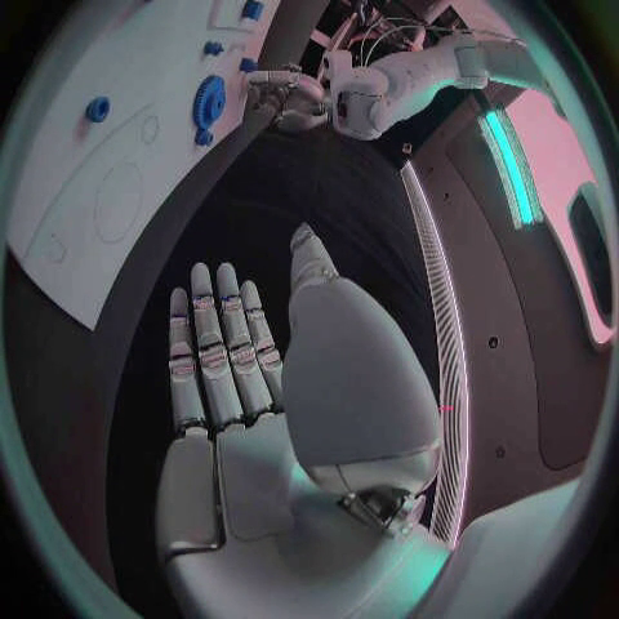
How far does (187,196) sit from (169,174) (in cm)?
9.1

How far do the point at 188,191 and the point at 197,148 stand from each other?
6.9 centimetres

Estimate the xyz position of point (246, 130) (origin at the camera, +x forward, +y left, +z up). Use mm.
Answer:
(338, 149, 366)

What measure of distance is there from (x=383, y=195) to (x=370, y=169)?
1.005 ft

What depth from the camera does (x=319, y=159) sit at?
1.108 metres

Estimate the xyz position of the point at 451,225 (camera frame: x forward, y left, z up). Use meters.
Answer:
(1.252, -1.434, 0.661)

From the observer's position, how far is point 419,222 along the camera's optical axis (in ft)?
5.260

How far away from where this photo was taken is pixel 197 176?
23.8 cm

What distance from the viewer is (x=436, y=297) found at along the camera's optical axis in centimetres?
123.0

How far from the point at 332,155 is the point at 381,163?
998mm

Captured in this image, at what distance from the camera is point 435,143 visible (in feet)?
5.135

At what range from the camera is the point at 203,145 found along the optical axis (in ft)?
0.580

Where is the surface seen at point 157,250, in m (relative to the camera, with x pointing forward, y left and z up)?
(0.204, 0.227, 0.073)

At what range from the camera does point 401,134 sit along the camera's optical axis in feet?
5.981

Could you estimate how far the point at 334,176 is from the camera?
111.7cm

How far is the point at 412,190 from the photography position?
1.823 m

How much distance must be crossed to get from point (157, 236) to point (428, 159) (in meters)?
2.855
